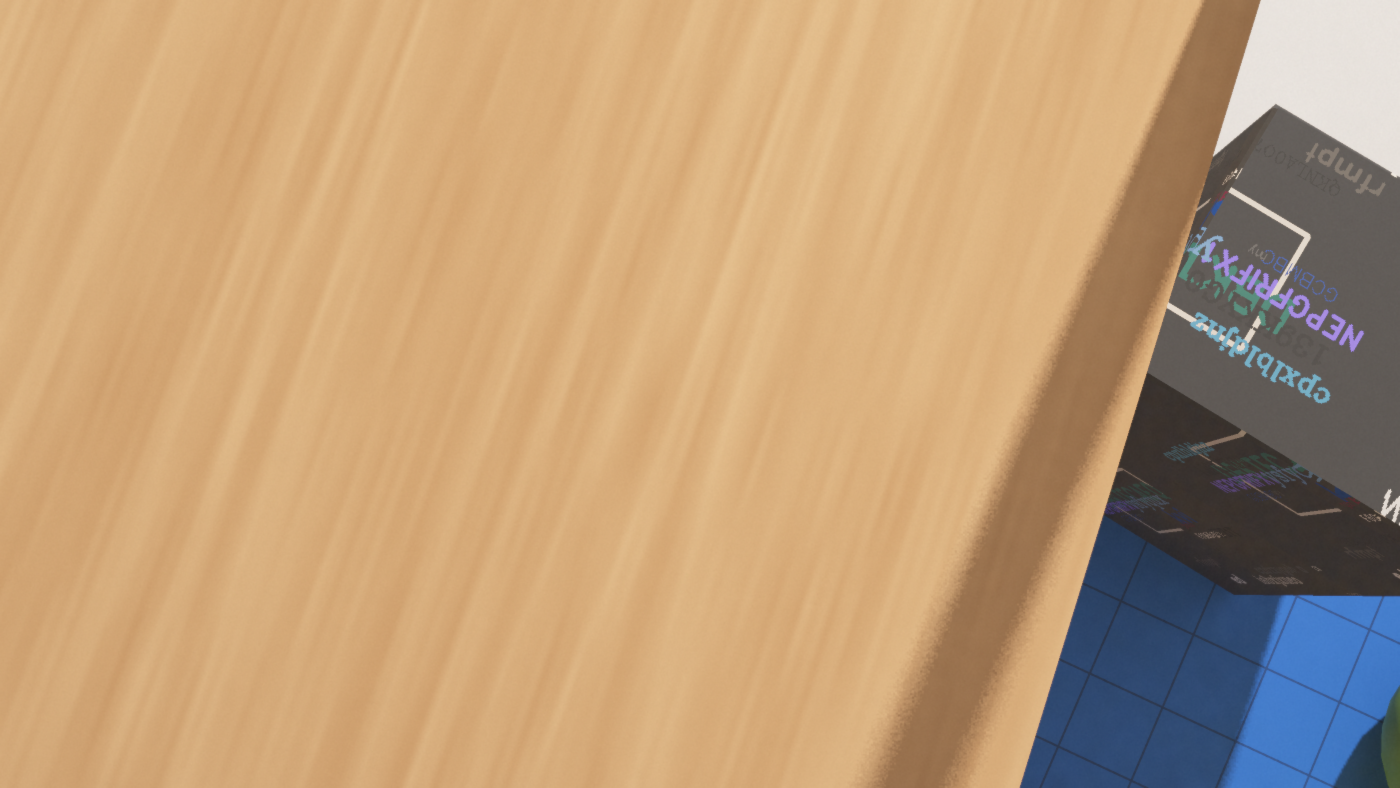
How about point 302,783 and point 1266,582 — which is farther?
point 1266,582

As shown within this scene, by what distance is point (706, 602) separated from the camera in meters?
0.214

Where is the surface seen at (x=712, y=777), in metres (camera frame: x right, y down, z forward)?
(0.002, 0.049, 0.211)

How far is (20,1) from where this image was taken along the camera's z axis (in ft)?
0.732

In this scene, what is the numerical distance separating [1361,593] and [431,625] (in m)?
0.251

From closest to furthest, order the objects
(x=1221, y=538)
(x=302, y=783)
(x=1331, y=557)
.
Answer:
1. (x=302, y=783)
2. (x=1331, y=557)
3. (x=1221, y=538)

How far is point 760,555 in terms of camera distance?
21.5 cm

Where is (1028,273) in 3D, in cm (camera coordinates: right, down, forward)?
(4.3, -1.6, 21.9)

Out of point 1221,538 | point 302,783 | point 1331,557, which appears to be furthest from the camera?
point 1221,538

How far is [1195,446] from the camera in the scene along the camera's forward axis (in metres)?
0.346

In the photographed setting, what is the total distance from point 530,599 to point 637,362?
0.034m

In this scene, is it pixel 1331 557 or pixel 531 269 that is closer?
pixel 531 269

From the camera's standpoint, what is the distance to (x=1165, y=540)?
18.10 inches

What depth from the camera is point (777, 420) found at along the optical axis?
8.53 inches

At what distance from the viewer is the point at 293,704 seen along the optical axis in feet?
0.696

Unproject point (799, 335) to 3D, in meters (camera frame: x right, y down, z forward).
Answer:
(0.013, -0.008, 0.218)

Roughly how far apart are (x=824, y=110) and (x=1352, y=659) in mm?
325

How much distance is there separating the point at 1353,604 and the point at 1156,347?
0.199m

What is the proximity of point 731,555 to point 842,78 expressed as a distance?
0.065 m

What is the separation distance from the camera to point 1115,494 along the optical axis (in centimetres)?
44.1

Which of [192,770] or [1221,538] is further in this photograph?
[1221,538]

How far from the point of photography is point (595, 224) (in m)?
0.220

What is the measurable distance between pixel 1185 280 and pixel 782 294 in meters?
0.132
